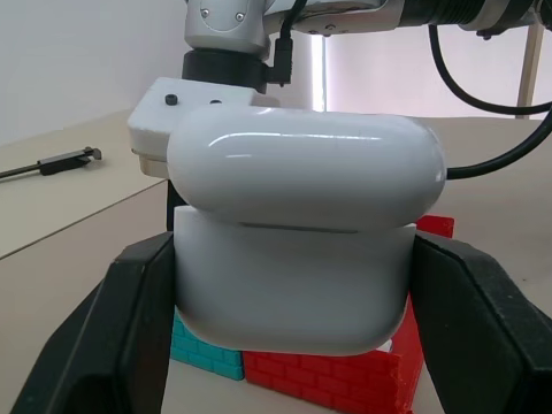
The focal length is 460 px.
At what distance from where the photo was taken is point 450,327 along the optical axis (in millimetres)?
78

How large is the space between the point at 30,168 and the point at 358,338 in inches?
20.98

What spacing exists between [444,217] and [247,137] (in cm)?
22.9

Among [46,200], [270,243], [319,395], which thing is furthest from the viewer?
[46,200]

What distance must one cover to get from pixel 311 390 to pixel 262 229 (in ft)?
0.40

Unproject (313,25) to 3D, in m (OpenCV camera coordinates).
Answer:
(0.021, -0.101, 0.257)

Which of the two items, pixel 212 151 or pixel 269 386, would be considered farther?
pixel 269 386

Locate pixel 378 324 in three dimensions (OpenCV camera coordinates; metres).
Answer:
(0.021, 0.024, 0.092)

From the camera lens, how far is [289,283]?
9.0 centimetres

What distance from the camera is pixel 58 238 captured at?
0.36 meters

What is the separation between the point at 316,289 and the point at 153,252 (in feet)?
0.11

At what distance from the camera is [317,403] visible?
0.18 m

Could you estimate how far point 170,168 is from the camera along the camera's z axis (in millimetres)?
82

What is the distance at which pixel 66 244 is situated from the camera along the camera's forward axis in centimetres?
34.6

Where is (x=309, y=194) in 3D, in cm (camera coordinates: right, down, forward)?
(0.6, -0.2, 7.8)

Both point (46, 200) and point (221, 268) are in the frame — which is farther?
point (46, 200)

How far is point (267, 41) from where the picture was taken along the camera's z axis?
9.52 inches

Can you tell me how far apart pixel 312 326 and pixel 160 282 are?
0.03 meters

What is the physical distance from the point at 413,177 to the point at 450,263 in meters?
0.02

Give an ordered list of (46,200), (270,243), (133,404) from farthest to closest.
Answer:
(46,200)
(270,243)
(133,404)

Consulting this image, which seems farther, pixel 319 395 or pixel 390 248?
pixel 319 395

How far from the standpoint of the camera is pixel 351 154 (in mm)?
77

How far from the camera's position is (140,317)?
2.67 inches
